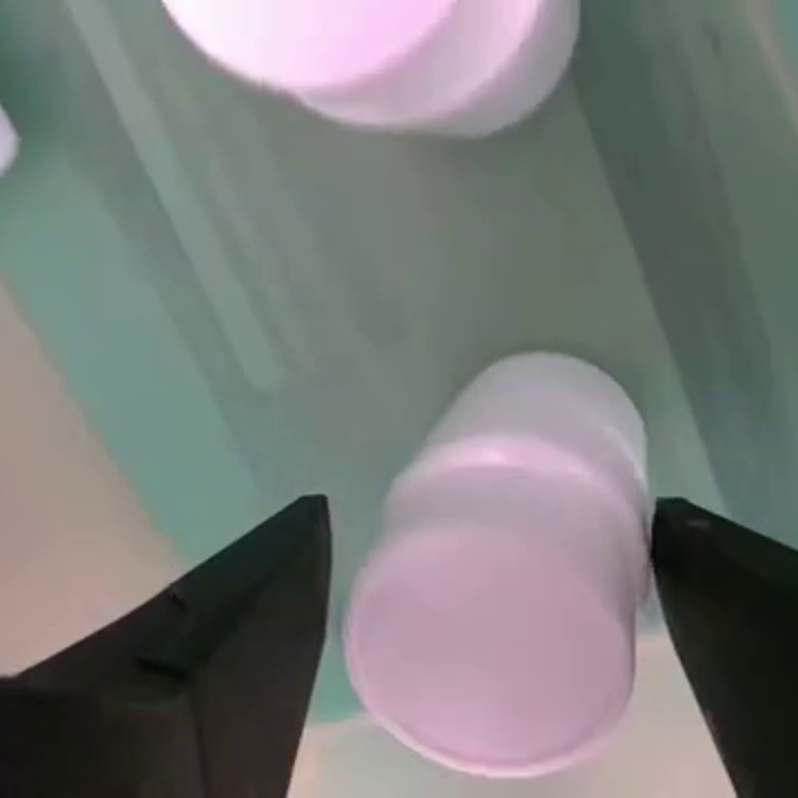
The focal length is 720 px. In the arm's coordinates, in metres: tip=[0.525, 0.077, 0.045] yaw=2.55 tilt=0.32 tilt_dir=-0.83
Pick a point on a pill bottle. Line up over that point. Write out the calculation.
Pill bottle: pixel (502, 564)
Where the gripper would land: (505, 522)
Error right in the picture ≈ 0.006 m
Error up in the picture ≈ 0.009 m, ignoring height (the point only appears below the landing spot because of the viewpoint)
Picture right, in the arm's axes = (cos(yaw), sin(yaw)) = (cos(2.55), sin(2.55)) = (-0.830, 0.558)
Picture up, in the arm's axes = (-sin(yaw), cos(yaw)) = (-0.558, -0.830)
Move = error right × picture right + error up × picture up = 0.006 × (-0.830, 0.558) + 0.009 × (-0.558, -0.830) = (-0.010, -0.004) m
Target = tip + move = (0.525, 0.077) + (-0.010, -0.004) = (0.515, 0.073) m
Length of the move = √((-0.010)² + (-0.004)²) = 0.011 m
Lined up already (within 0.02 m)? 0.011 < 0.02, so yes
